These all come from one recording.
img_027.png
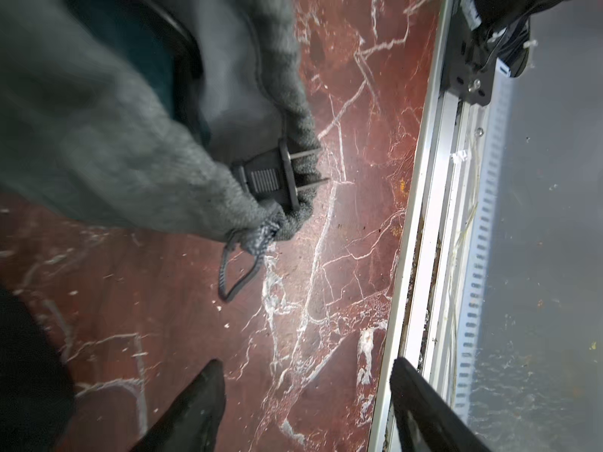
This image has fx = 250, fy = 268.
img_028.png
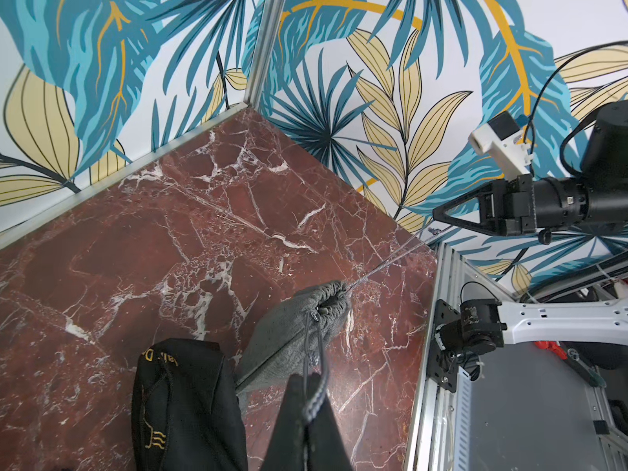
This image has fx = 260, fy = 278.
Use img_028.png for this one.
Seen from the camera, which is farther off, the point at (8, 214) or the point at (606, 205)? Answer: The point at (8, 214).
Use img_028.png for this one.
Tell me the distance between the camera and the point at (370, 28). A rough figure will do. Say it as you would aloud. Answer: Sixty-one centimetres.
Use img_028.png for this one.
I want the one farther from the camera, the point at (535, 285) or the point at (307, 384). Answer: The point at (535, 285).
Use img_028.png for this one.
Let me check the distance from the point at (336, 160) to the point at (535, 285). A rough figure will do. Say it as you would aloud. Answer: Sixty-nine centimetres.
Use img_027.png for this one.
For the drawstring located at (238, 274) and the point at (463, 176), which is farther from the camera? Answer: The point at (463, 176).
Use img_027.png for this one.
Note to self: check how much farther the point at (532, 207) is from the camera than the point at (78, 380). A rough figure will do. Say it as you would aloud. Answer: Sixteen centimetres.
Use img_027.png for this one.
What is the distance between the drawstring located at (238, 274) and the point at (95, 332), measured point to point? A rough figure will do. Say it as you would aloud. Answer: Ten centimetres.
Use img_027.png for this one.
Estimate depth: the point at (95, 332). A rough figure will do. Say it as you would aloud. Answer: Eighteen centimetres.
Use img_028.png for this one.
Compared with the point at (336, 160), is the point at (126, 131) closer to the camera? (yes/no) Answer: Yes.
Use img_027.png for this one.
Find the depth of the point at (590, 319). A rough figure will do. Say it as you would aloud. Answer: Thirty-nine centimetres.
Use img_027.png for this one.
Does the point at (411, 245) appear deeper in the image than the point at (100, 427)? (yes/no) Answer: Yes.
